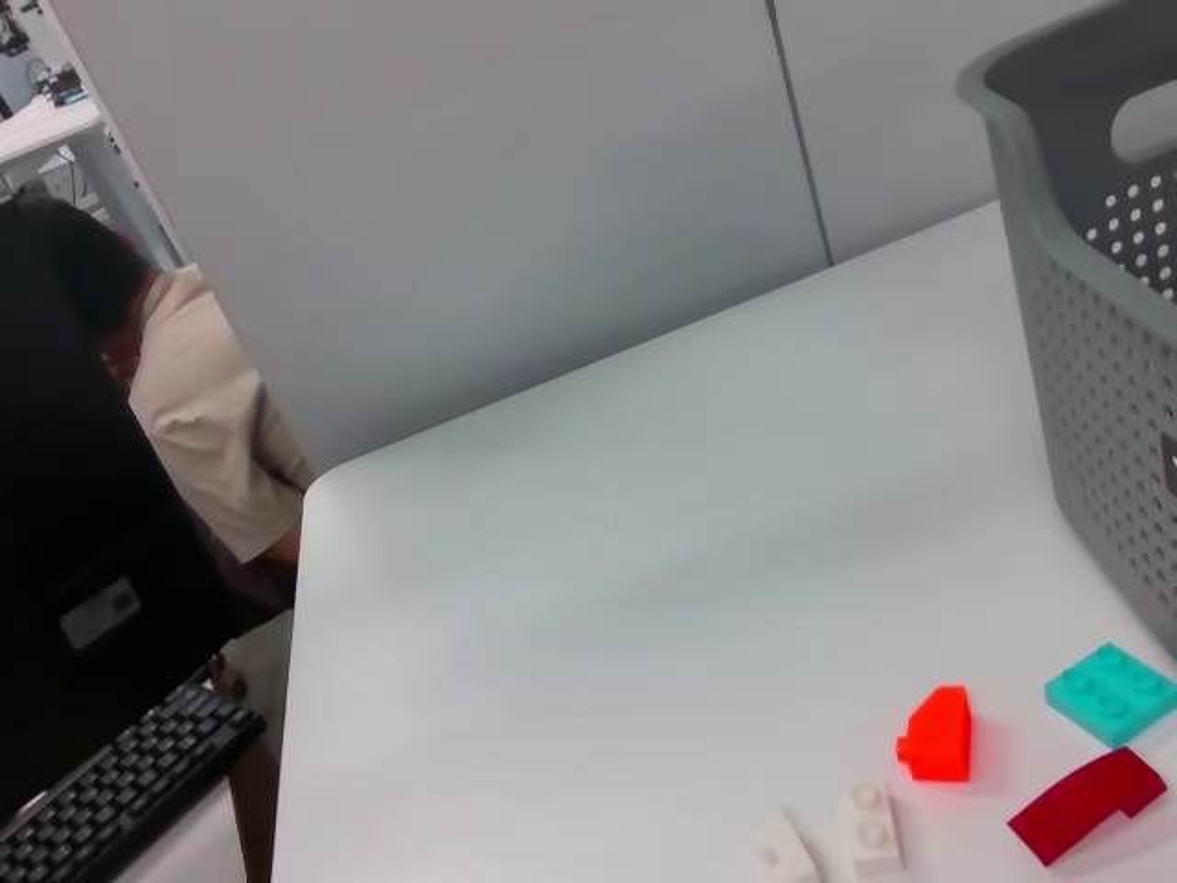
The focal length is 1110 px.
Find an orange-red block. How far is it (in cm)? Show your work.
Position in the image: (938, 731)
Opposite edges: (934, 688), (934, 782)
Span in the image = 782 - 688 = 94 px
Physical span ≈ 3.2 cm
Distance = focal length · physical span / span in the image = 1110 · 3.2 / 94 = 37.8 cm
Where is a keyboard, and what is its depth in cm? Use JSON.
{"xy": [127, 780], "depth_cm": 82.4}
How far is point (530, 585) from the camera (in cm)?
55.5
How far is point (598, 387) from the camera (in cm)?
70.6
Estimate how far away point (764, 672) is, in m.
0.455
